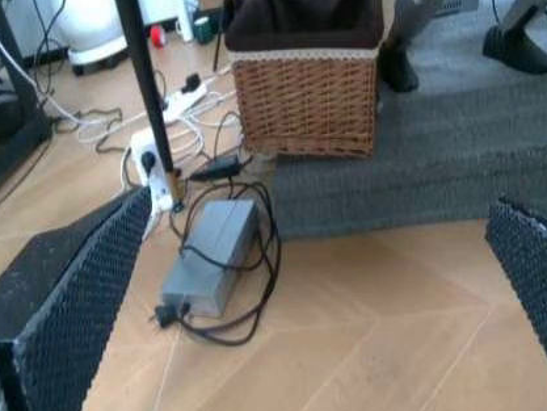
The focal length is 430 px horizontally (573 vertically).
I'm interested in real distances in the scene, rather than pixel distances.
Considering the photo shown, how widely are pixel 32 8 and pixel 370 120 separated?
2535 mm

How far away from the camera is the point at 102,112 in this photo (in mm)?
1807

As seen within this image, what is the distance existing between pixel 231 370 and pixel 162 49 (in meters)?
1.86

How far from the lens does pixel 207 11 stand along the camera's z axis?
222.5 cm

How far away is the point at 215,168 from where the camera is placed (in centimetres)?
117.0

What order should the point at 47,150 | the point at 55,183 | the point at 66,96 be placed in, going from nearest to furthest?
the point at 55,183
the point at 47,150
the point at 66,96

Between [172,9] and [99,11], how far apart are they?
1.468ft

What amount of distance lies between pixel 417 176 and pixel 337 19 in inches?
17.89

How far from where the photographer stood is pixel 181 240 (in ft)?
3.27

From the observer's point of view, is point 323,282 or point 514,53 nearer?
point 323,282

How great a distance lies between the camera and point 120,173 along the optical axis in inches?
53.80

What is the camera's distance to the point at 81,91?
2.07m

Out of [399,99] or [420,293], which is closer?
[420,293]

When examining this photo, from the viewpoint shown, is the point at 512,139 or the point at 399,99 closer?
the point at 512,139

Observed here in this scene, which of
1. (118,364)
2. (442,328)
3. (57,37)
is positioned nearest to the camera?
(442,328)

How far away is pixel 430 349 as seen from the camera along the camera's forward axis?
669 mm

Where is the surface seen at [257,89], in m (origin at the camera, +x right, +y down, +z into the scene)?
(-0.033, -0.180, 0.886)

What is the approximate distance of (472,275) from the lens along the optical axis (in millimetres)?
743

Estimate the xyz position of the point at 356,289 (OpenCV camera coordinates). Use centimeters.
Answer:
(15.3, 11.7, 78.8)

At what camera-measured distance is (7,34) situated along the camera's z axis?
1625 mm

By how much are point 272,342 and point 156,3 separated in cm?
216.1

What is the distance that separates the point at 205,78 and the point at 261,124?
981 millimetres

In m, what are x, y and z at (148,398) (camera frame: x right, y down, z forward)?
(-0.210, 0.244, 0.724)
